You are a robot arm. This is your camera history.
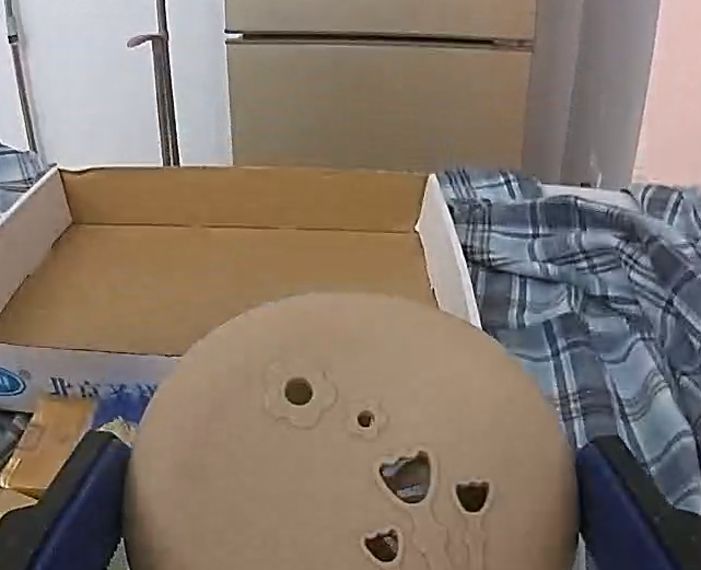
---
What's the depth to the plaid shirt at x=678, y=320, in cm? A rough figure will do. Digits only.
30
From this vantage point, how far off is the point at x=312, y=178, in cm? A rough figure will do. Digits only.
41
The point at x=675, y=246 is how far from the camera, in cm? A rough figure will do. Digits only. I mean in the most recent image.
32
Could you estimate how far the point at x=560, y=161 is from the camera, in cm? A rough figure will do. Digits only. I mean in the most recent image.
172
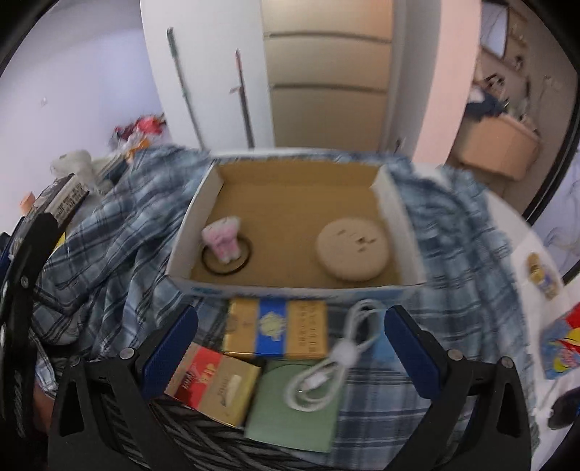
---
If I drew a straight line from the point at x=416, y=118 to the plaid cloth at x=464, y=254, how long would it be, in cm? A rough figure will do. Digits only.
113
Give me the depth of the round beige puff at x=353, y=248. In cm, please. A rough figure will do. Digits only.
23
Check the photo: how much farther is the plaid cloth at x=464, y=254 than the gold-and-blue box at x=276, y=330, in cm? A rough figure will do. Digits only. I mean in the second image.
5
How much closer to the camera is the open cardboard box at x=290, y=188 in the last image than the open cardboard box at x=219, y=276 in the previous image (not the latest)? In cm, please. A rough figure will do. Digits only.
6
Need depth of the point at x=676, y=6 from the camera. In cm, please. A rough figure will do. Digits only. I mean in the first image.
107
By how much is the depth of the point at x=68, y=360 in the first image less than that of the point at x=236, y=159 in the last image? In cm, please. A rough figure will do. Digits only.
12
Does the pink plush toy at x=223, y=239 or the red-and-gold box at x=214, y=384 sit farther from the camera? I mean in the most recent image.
pink plush toy
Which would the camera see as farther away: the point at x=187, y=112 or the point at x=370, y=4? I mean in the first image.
point at x=187, y=112
